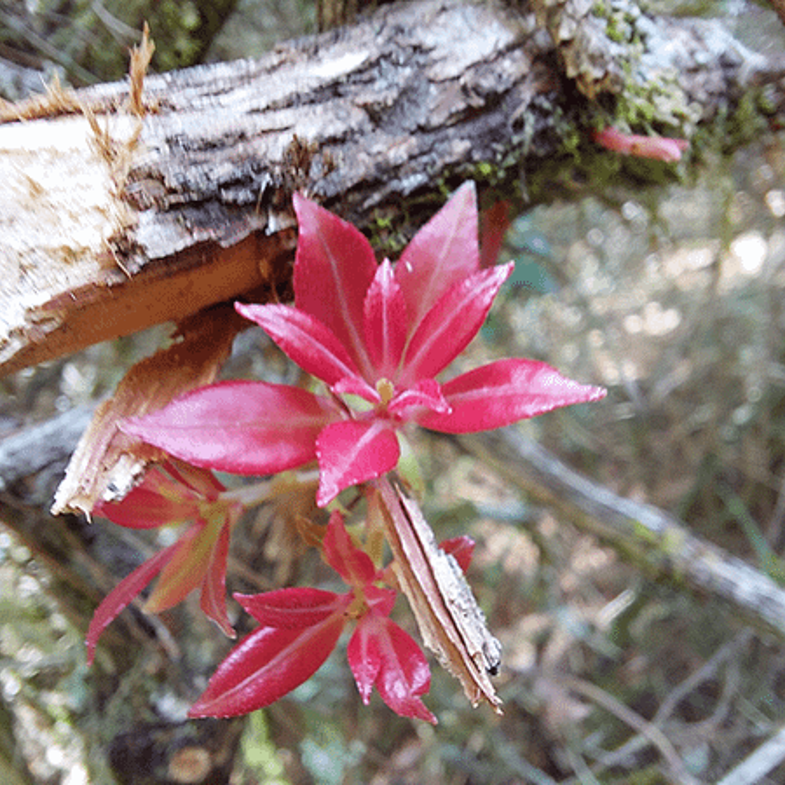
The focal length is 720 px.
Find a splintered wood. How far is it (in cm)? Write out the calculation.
Position in the image: (438, 595)
Endpoints: (377, 480), (499, 712)
Size in the image = √((499 - 377)² + (712 - 480)²) = 262 px
Physical size ≈ 4.0 cm
Depth = focal length × physical size / size in the image = 720 × 4.0 / 262 = 11.0 cm
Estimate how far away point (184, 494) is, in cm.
12.2
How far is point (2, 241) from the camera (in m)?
0.097
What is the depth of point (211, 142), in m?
0.109
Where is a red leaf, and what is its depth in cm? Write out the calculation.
Position in the image: (238, 426)
Endpoints: (119, 426), (337, 416)
Size in the image = √((337 - 119)² + (426 - 416)²) = 218 px
Physical size ≈ 3.2 cm
Depth = focal length × physical size / size in the image = 720 × 3.2 / 218 = 10.6 cm
